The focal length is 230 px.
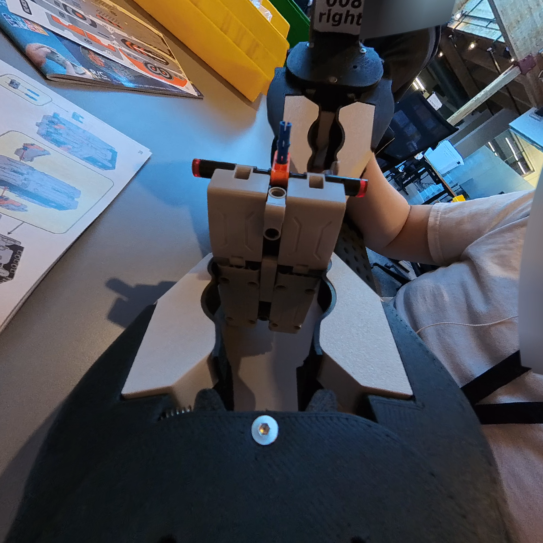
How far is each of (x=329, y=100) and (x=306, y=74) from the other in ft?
0.078

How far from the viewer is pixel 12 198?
0.126 m

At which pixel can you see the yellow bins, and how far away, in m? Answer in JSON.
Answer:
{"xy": [229, 50], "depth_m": 0.363}

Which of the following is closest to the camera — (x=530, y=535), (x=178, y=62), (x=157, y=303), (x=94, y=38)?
(x=157, y=303)

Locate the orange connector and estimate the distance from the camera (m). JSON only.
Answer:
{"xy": [279, 172], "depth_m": 0.100}

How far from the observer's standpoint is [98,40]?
0.237m

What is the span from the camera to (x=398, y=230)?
0.385 meters

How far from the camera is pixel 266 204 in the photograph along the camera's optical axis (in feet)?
0.288

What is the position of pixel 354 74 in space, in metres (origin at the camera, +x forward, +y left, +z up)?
(0.167, -0.061, 0.145)

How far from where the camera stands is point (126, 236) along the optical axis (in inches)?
6.29

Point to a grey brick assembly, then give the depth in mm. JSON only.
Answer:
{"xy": [274, 232], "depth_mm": 100}

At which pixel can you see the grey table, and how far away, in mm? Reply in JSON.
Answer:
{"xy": [164, 141], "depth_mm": 229}

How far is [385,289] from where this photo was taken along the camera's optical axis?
2130 mm

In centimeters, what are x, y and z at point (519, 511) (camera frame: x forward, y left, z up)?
(17.4, -19.0, -18.4)

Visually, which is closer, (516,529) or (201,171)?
(201,171)

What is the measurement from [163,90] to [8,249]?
0.253 m

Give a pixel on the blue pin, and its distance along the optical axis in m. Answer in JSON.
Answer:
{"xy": [283, 138], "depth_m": 0.098}

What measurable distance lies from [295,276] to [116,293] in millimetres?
110

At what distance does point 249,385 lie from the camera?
16.2 centimetres

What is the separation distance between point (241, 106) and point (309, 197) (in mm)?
393

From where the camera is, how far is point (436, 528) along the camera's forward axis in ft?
0.125

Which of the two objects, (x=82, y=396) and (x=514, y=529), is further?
(x=514, y=529)
